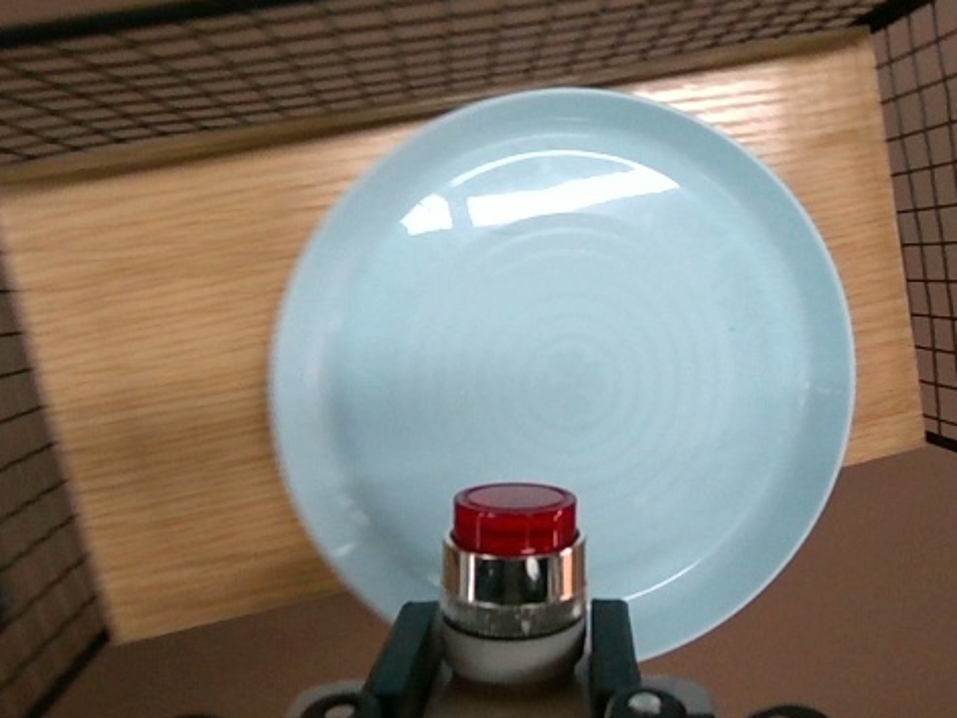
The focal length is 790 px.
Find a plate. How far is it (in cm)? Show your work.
Position in the image: (568, 291)
Endpoints: (279, 321), (850, 408)
Size in the image = √((850 - 279)² + (408 - 321)²) = 578 px
Real size ≈ 18.2 cm
Depth = focal length · real size / size in the image = 790 · 18.2 / 578 = 24.9 cm
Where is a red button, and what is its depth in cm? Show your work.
Position in the image: (501, 518)
Endpoints: (455, 520), (574, 520)
Size in the image = 574 - 455 = 119 px
Real size ≈ 2.2 cm
Depth = focal length · real size / size in the image = 790 · 2.2 / 119 = 14.6 cm
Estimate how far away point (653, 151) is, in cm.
25.0
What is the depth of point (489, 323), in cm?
25.2
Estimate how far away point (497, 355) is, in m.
0.254
